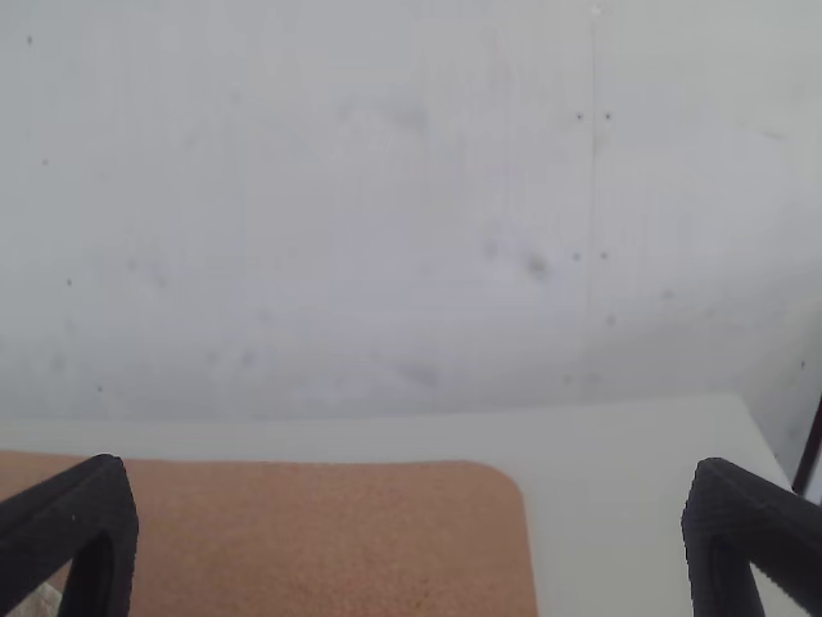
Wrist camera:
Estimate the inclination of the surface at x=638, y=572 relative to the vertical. 90 deg
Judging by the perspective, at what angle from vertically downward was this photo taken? 65 deg
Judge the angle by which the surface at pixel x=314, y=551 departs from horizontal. 2 deg
